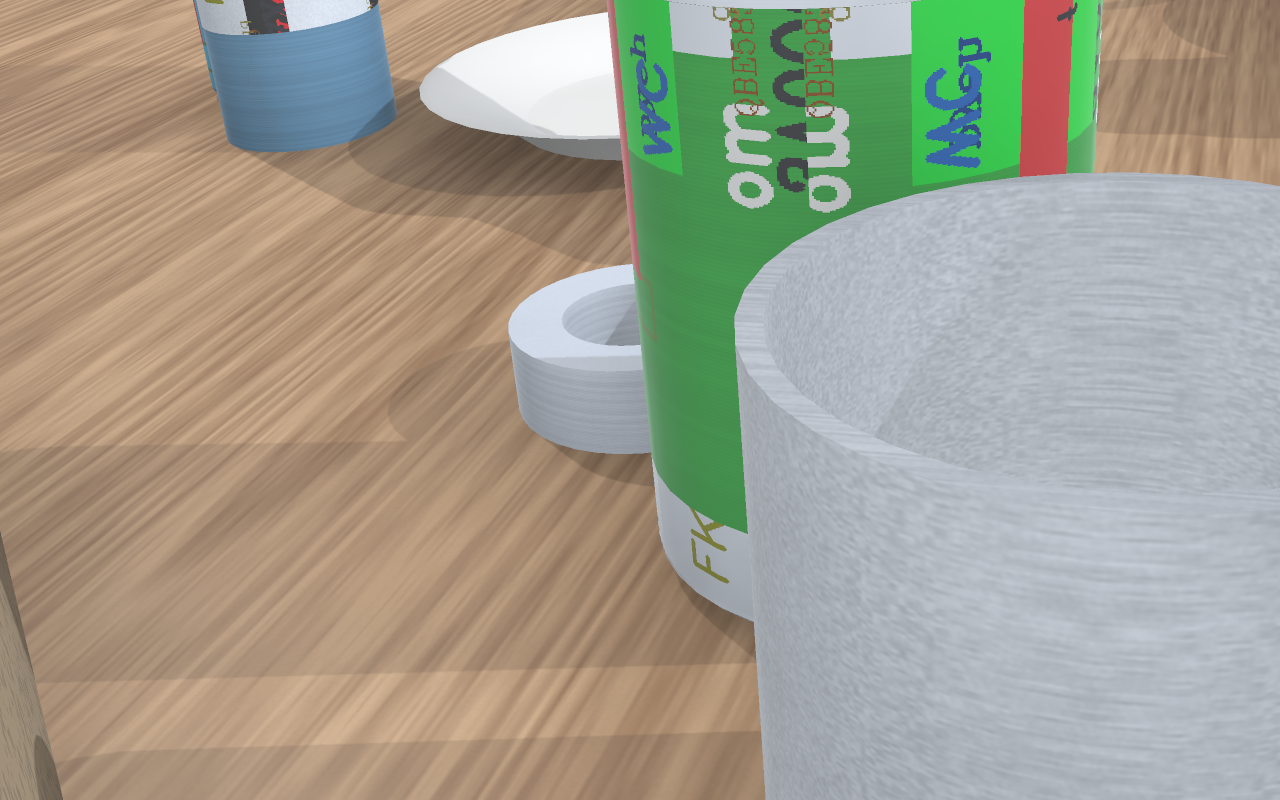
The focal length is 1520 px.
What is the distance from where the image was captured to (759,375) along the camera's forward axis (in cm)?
14.8

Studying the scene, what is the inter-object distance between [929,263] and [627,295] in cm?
15.9

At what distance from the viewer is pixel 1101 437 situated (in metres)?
0.202

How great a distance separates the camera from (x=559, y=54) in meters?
0.554

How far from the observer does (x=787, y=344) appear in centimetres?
17.3

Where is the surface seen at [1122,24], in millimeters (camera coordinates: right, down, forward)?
(178, -138, 562)

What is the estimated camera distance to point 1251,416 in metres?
0.190

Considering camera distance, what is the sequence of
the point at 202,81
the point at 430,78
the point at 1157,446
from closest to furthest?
the point at 1157,446, the point at 430,78, the point at 202,81

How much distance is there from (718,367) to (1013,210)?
0.191 ft

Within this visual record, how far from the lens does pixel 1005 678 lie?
133 mm

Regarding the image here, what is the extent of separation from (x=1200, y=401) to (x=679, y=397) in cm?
8.1

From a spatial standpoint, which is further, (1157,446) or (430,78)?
(430,78)

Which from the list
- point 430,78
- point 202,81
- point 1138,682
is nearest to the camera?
point 1138,682

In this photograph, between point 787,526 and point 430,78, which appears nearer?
point 787,526

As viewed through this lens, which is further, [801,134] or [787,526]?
[801,134]

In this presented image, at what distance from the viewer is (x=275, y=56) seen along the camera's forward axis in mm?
500

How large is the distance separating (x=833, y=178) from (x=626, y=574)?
94mm

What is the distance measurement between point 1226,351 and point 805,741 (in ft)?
0.248

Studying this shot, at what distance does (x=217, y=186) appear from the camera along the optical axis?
0.489m

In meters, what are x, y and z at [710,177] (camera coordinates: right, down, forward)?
(0.010, -0.032, 0.217)

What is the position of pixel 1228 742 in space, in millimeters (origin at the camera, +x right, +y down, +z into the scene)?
(50, 29, 130)

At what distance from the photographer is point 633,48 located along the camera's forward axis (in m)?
0.220

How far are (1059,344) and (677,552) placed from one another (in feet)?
0.287
